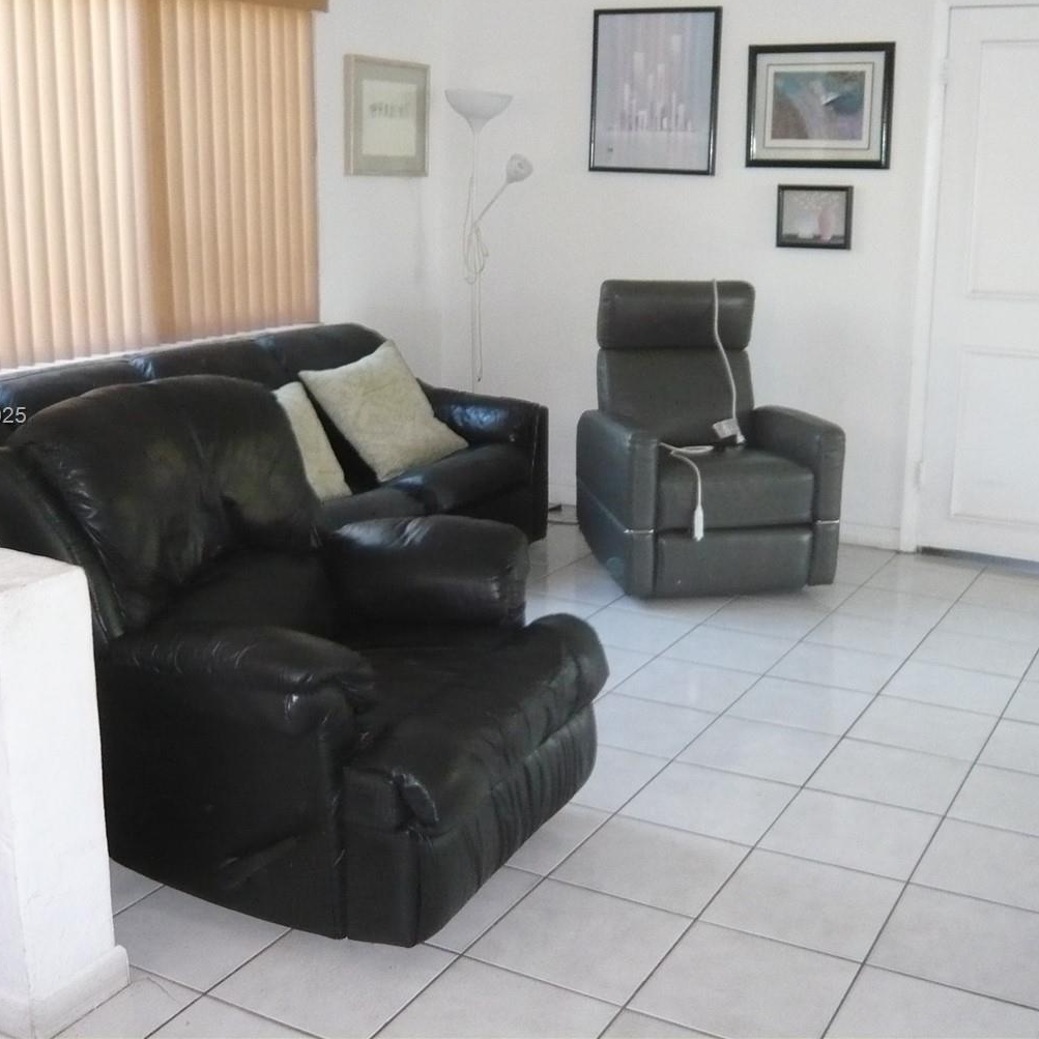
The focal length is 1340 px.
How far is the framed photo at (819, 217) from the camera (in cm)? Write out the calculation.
Endpoints: (776, 217), (852, 217)
Physical size: about 29.3 cm
Apparent size = 852 - 776 = 76 px
Depth = focal length * physical size / apparent size = 1340 * 29.3 / 76 = 516.6 cm
